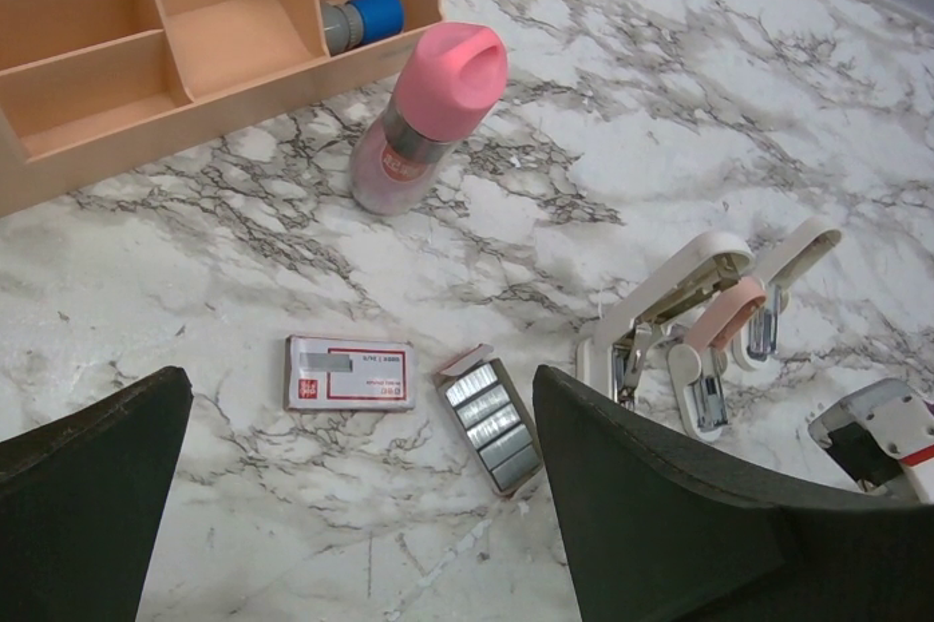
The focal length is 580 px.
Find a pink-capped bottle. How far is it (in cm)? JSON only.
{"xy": [455, 72], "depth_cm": 22.9}
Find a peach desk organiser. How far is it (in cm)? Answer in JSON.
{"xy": [113, 76], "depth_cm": 27.9}
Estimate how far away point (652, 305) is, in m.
0.316
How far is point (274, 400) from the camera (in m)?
0.307
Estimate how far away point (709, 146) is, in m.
0.457
